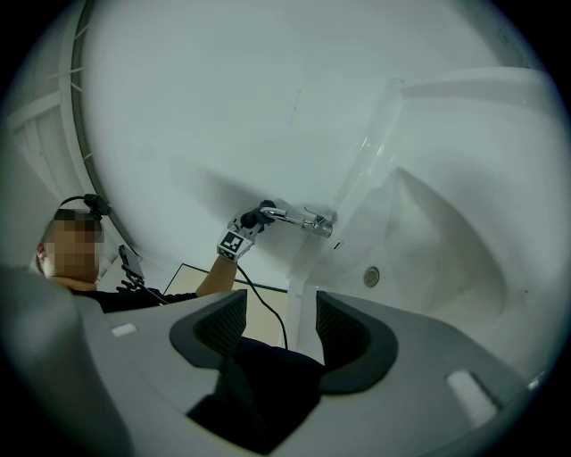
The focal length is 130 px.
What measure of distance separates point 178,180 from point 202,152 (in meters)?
0.215

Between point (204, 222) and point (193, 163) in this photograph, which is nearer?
point (193, 163)

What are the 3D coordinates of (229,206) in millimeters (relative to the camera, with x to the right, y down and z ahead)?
(-244, -87, 565)

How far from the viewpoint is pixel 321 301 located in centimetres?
8.2

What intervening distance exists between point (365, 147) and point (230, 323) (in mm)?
463

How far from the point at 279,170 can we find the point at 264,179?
0.067 metres

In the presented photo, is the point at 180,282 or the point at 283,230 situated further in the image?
the point at 180,282

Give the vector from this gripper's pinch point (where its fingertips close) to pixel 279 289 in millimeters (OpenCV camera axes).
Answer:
(-40, 466, 939)

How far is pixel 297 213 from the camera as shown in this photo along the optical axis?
0.538 meters

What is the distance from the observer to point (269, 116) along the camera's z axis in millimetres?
318

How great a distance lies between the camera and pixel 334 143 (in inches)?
13.48

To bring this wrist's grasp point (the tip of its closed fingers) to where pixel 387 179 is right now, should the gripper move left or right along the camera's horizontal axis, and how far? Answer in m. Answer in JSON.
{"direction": "right", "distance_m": 0.253}

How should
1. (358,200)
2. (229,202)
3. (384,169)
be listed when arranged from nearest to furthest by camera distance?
(384,169)
(358,200)
(229,202)

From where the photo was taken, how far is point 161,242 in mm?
902

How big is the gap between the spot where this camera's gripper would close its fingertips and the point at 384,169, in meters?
0.370

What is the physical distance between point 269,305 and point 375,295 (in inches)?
33.31

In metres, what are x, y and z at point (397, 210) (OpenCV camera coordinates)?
(0.305, -0.044, 0.304)

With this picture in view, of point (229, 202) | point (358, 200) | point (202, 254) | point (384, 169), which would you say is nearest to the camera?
point (384, 169)

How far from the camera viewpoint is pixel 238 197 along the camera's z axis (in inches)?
20.76

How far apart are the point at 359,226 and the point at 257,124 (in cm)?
43.4

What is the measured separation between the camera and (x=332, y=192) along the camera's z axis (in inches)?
17.58

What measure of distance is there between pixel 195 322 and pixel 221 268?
421 millimetres

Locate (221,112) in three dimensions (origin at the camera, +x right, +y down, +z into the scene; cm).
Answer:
(-19.3, -34.4, 31.5)

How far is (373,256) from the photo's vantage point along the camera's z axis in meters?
0.401

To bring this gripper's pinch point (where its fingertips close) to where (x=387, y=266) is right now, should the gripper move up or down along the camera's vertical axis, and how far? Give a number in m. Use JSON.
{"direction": "down", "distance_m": 0.068}

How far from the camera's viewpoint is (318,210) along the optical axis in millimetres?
506

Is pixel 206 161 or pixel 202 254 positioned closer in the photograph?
pixel 206 161
